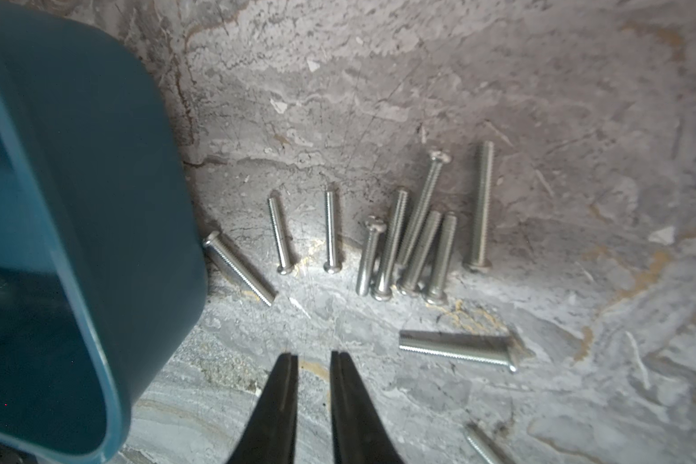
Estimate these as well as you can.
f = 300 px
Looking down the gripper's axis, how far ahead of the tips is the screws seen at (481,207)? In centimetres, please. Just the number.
3

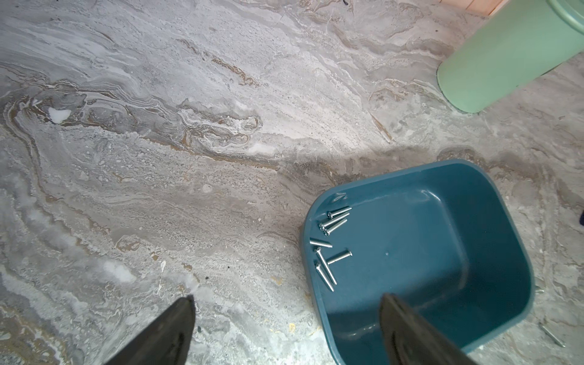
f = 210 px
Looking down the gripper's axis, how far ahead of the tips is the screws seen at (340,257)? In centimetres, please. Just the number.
12

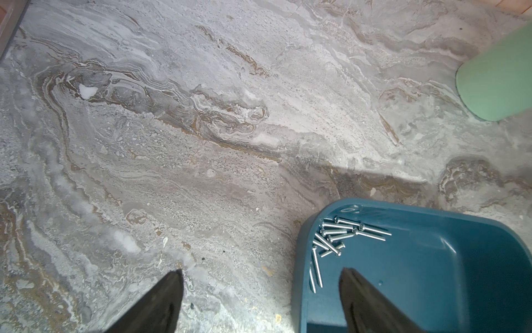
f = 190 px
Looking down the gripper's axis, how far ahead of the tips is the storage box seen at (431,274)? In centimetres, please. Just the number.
9

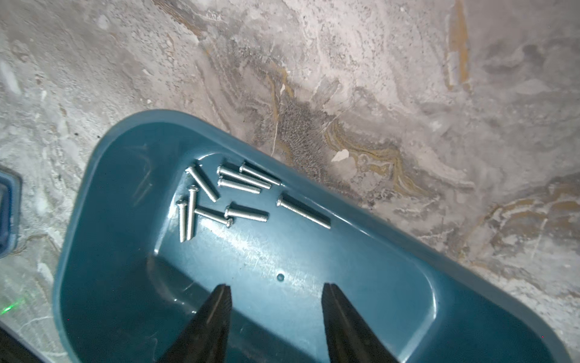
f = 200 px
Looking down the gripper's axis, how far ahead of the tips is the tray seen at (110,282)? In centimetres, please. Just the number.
4

